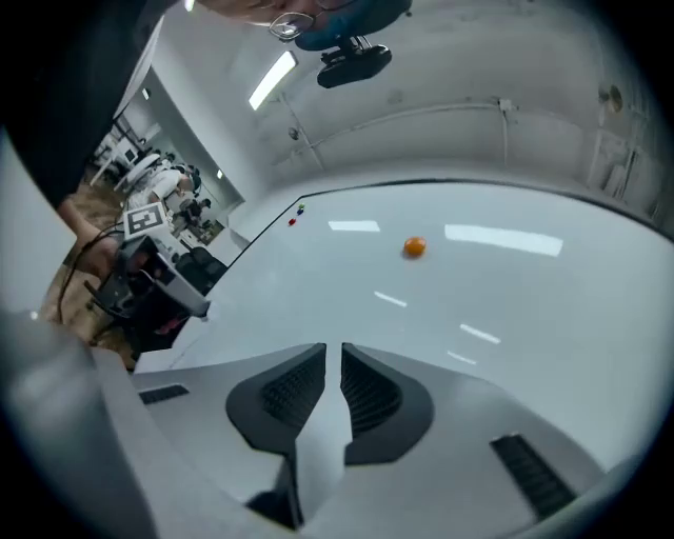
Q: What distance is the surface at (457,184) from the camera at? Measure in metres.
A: 0.241m
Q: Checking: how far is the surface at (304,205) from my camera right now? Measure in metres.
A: 0.549m
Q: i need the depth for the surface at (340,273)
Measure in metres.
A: 0.238m
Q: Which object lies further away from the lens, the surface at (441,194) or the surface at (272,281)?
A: the surface at (272,281)
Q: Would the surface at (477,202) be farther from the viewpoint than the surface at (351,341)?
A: yes
